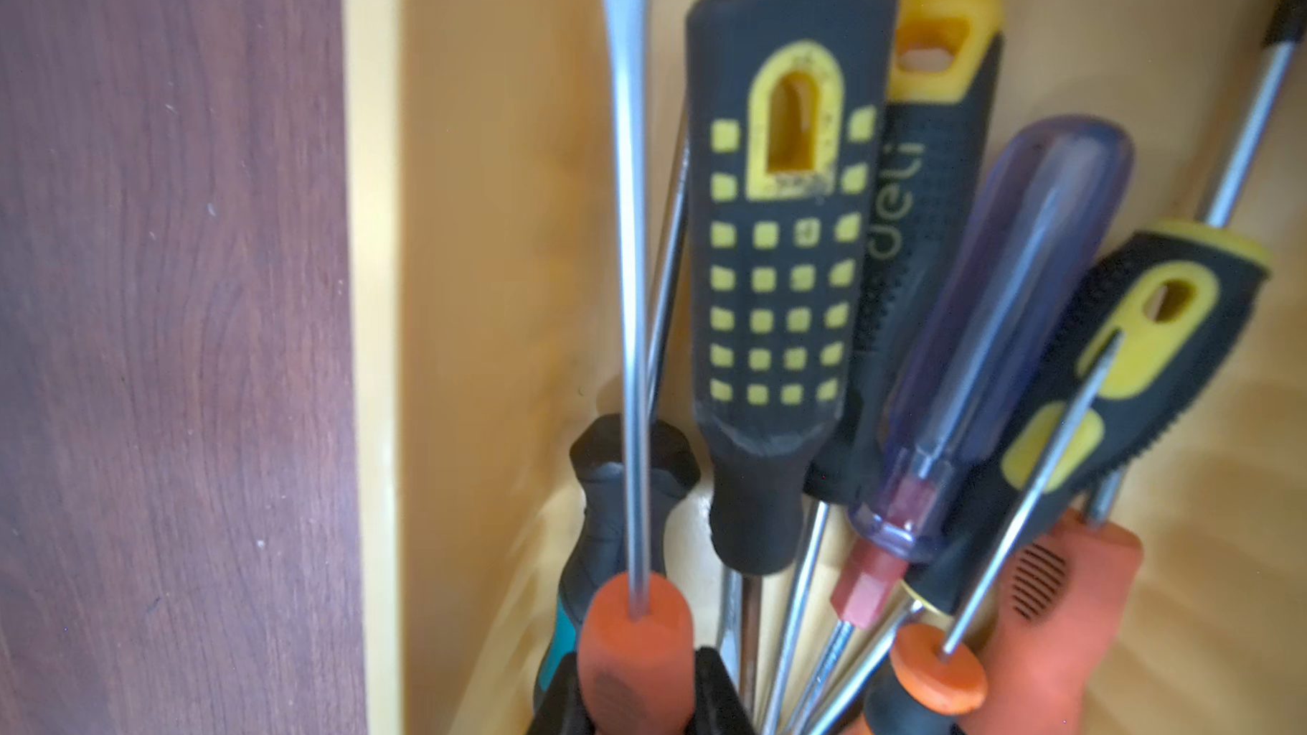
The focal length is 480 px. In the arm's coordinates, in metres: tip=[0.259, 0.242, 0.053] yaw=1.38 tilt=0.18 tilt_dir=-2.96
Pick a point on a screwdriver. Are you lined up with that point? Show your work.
Screwdriver: pixel (635, 624)
Where the gripper would land: (646, 683)
Offset right in the picture ≈ -0.001 m
Offset up in the picture ≈ 0.024 m
Picture right, in the arm's axes = (cos(yaw), sin(yaw)) = (cos(1.38), sin(1.38)) = (0.190, 0.982)
Picture up, in the arm's axes = (-sin(yaw), cos(yaw)) = (-0.982, 0.190)
Move = offset right * picture right + offset up * picture up = -0.001 * (0.190, 0.982) + 0.024 * (-0.982, 0.190) = (-0.024, 0.004) m
New position = tip + move = (0.259, 0.242) + (-0.024, 0.004) = (0.235, 0.246) m
Distance to move = sqrt((-0.024)^2 + 0.004^2) = 0.024 m
Lined up (within 0.02 m)? 0.024 >= 0.02, so no
